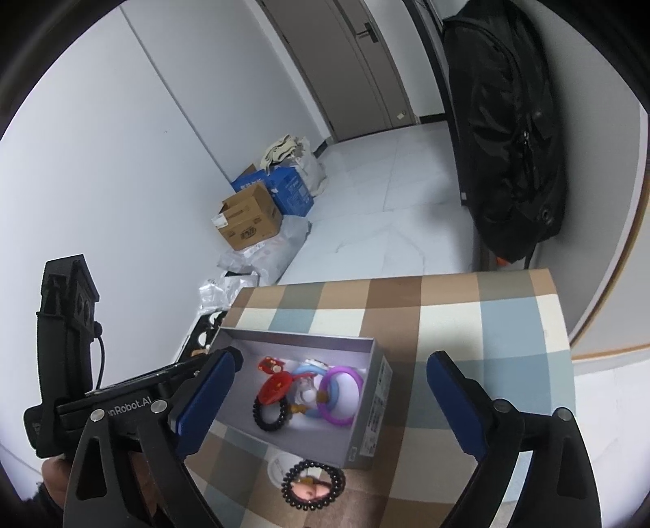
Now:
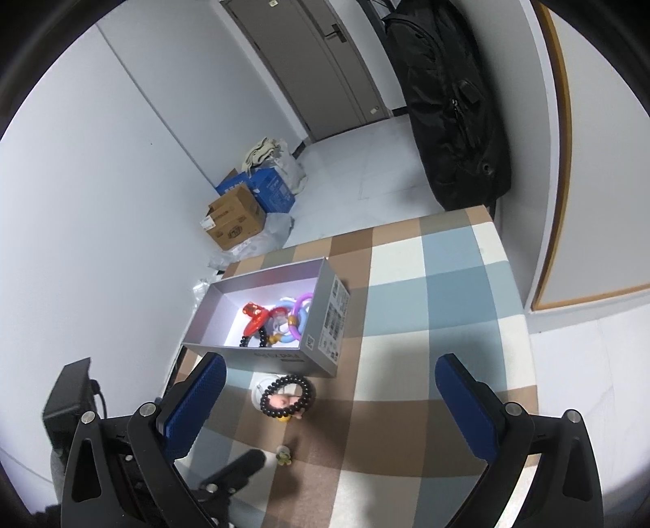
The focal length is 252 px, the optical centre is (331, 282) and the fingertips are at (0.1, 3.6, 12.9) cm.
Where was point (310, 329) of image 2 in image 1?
[354, 439]
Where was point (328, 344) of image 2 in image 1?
[368, 442]
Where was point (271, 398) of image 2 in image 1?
[294, 485]
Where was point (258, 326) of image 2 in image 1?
[279, 396]
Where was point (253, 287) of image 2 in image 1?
[274, 343]
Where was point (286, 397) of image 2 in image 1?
[311, 485]
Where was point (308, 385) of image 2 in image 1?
[338, 476]
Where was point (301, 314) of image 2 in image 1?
[333, 390]
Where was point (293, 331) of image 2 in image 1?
[322, 408]
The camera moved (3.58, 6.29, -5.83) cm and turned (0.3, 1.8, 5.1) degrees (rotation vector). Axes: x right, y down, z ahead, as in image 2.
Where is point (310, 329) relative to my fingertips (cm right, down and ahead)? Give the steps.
In image 1: (354, 439)
Lens distortion: too large to triangulate
Estimated depth ≈ 19.6 cm
Right of the camera = (x - centre x) · depth / focal length = (310 - 331) · 19.6 / 252 = -1.6 cm
Down from the camera = (y - centre y) · depth / focal length = (329 - 282) · 19.6 / 252 = 3.7 cm
Offset = (right, down, depth) - fingertips = (-1.6, 3.7, 19.6) - (0.1, 3.6, 12.9) = (-1.7, 0.1, 6.7) cm
Between the fingers? no
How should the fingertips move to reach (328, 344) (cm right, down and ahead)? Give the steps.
In image 1: (368, 442)
Lens distortion: too large to triangulate
Estimated depth ≈ 21.8 cm
Right of the camera = (x - centre x) · depth / focal length = (328 - 331) · 21.8 / 252 = -0.3 cm
Down from the camera = (y - centre y) · depth / focal length = (344 - 282) · 21.8 / 252 = 5.4 cm
Offset = (right, down, depth) - fingertips = (-0.3, 5.4, 21.8) - (0.1, 3.6, 12.9) = (-0.4, 1.8, 8.9) cm
Between the fingers? no
